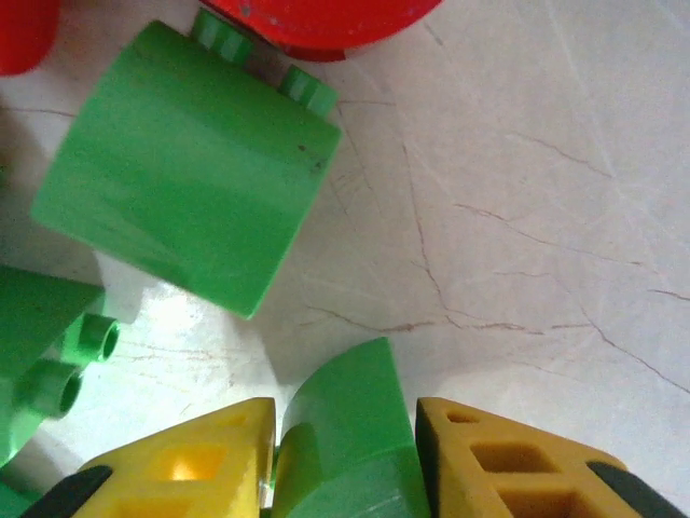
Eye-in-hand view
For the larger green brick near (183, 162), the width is 31 millimeters.
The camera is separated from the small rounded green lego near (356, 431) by 77 millimeters.
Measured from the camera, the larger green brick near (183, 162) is 56 millimeters away.
